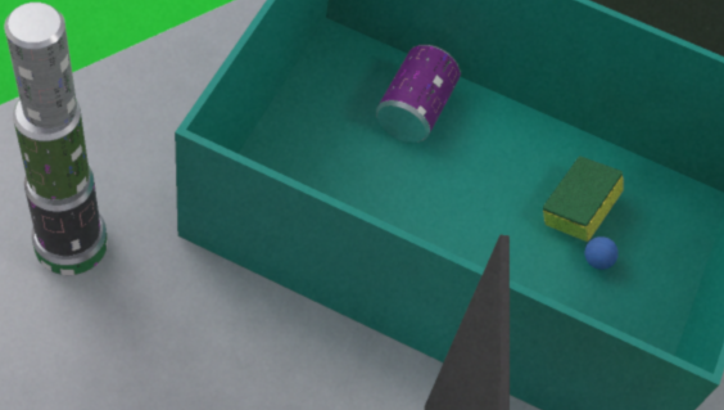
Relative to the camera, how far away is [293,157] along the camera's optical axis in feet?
4.875

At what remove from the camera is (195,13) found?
2595 millimetres

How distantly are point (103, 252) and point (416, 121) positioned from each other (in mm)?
413

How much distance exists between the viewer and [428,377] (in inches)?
53.45

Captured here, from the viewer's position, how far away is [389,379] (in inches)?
53.16

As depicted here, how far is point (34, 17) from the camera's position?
1055mm

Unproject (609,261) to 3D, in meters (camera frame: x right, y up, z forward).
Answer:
(0.297, -0.068, 1.427)

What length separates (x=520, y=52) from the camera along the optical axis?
1495 millimetres

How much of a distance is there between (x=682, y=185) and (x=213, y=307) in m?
0.626

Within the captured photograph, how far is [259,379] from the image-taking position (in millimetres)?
1332

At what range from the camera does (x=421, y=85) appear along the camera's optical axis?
147.5 cm

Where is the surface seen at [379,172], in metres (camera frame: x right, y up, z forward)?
(0.022, 0.040, 1.489)

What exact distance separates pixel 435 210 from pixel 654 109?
0.979 feet

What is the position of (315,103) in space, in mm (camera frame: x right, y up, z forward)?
(-61, 132, 1533)

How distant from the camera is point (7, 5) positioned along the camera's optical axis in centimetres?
254.5
